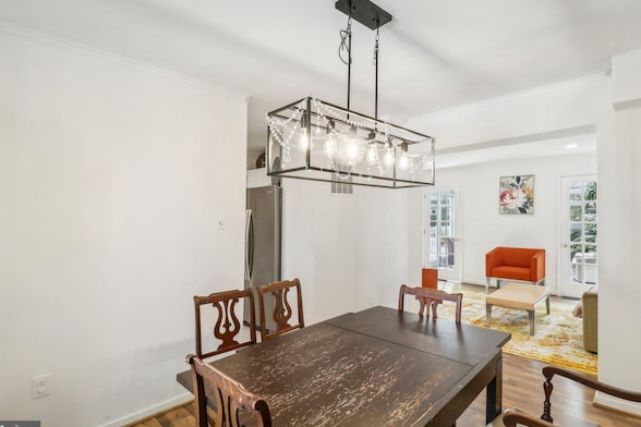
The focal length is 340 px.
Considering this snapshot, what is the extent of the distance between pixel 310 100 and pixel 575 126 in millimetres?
2488

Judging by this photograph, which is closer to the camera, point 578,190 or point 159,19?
point 159,19

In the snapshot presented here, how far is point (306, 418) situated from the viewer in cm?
114

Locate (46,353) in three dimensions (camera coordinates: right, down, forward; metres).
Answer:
(-1.65, 0.85, 1.99)

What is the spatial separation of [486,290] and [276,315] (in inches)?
206

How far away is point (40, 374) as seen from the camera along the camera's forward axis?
1.97 meters

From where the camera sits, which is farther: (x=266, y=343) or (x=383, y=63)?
(x=383, y=63)

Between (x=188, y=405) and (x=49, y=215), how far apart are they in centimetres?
168

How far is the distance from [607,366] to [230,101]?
3592 millimetres

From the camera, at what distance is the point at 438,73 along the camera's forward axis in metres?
2.58

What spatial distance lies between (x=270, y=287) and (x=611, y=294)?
2476 millimetres

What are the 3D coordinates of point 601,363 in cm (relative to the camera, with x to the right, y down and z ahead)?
(209, 112, 255)

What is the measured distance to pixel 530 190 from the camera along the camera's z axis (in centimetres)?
633

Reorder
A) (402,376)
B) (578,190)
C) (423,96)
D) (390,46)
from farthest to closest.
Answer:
(578,190) → (423,96) → (390,46) → (402,376)

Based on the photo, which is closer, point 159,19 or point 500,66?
point 159,19

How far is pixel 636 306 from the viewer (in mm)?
2407

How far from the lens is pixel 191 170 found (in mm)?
2640

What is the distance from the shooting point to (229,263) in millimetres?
2866

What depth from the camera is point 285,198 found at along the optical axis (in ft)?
12.7

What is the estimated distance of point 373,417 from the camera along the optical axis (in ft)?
3.77

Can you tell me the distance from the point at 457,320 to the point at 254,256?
257 cm

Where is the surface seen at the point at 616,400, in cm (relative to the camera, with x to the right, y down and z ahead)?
(216, 137, 250)

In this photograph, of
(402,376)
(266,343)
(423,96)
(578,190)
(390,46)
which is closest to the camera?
(402,376)
